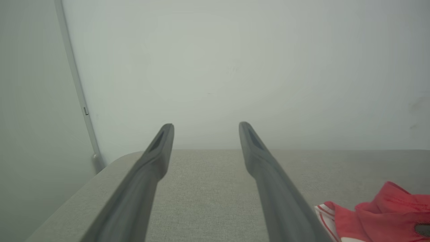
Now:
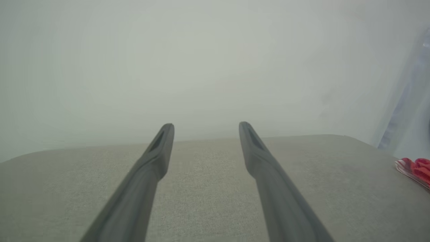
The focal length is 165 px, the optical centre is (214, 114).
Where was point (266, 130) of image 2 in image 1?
[338, 142]
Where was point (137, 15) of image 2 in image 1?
[214, 41]
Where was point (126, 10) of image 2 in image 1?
[205, 39]
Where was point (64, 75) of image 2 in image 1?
[158, 93]
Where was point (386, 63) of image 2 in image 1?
out of view
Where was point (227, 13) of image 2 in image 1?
[294, 29]
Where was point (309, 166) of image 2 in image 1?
[394, 180]
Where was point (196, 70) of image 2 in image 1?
[262, 83]
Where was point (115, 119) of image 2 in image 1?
[193, 128]
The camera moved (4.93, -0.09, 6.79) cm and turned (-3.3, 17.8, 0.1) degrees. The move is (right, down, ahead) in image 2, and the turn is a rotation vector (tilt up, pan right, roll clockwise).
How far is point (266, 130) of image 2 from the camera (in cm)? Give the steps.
Match in image 1: (338, 142)
Lens distortion: small
With the camera's turn undone = (338, 142) rotated by (3.3, -17.8, -0.1) degrees = (271, 129)
Disparity in x = 271 - 266 = 5 px, too small to triangulate
Depth ≈ 74.7 cm
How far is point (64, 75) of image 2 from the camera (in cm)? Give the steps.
Match in image 1: (158, 93)
Lens distortion: too large to triangulate
Depth ≈ 50.4 cm
